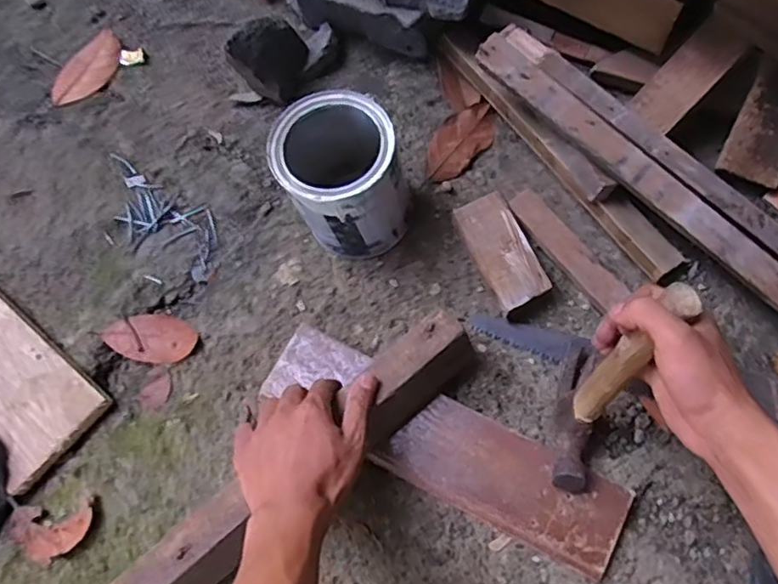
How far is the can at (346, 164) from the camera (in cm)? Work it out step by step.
Edges: (340, 89), (340, 257)
True size ≈ 16.1 cm
Apparent size = 257 - 89 = 168 px
Focal length ≈ 610 px
Distance = focal length · true size / apparent size = 610 · 16.1 / 168 = 58.5 cm
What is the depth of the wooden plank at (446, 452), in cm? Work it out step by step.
Edges: (278, 360), (619, 540)
True size ≈ 35.8 cm
Apparent size = √((619 - 278)² + (540 - 360)²) = 386 px
Distance = focal length · true size / apparent size = 610 · 35.8 / 386 = 56.6 cm
